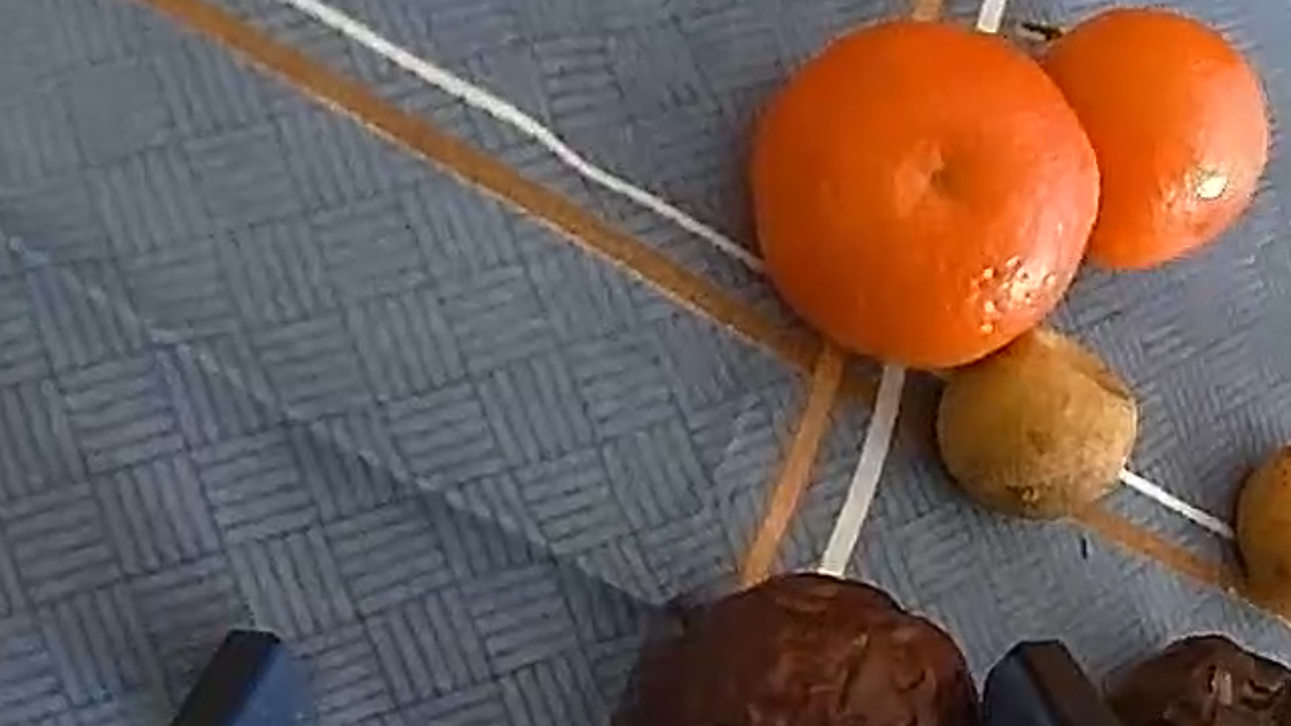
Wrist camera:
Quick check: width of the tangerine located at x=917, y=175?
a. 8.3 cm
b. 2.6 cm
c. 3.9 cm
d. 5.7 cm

c

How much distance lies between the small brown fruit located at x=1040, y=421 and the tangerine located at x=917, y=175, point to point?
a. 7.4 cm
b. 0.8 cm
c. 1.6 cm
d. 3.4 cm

d

